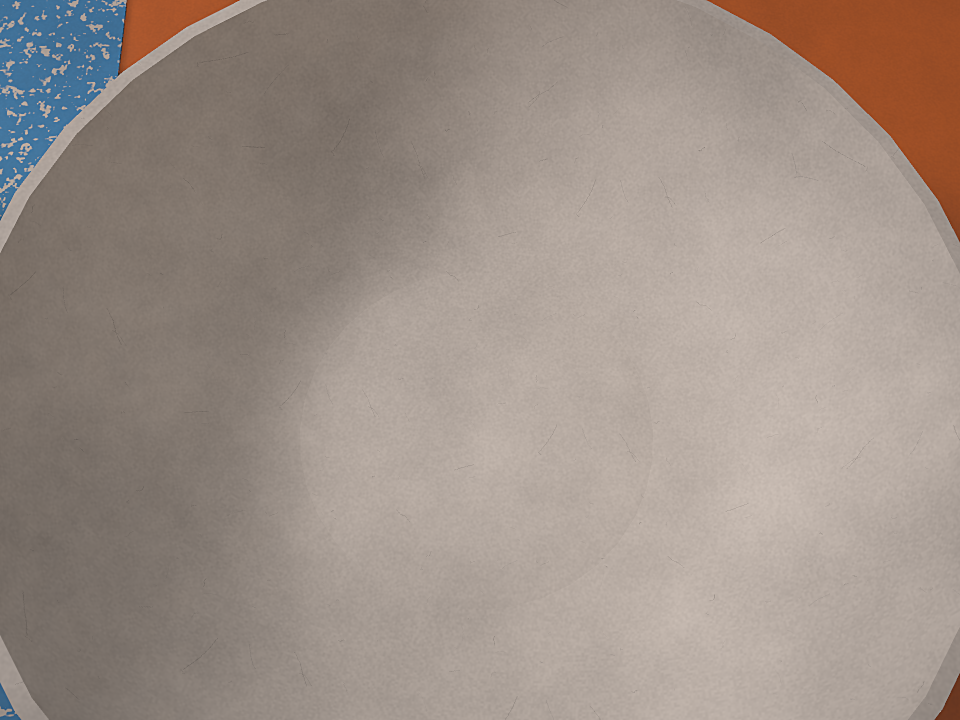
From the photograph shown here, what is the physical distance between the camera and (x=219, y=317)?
0.713 ft

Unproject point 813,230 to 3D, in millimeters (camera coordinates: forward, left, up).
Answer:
(209, -72, 28)

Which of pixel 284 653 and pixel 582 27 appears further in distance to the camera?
pixel 582 27

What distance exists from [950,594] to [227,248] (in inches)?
6.33

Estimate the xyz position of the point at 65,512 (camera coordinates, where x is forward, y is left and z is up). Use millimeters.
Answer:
(181, 78, -29)

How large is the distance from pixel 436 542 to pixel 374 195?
8.3cm

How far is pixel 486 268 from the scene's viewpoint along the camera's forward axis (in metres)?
0.23

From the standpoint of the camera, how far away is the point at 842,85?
260mm

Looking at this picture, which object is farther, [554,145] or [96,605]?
[554,145]

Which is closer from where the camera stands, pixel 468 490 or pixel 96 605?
pixel 96 605

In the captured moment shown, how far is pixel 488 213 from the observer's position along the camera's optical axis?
235 mm

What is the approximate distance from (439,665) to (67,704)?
7.1cm

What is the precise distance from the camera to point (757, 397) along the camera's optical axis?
21.3 centimetres

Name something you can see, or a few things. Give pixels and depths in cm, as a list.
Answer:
- bowl (478, 379): 22.1 cm

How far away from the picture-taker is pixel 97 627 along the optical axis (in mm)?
172

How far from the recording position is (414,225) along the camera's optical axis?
9.20 inches

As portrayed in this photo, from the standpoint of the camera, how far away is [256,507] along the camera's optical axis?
0.21 meters

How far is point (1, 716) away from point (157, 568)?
0.05 metres
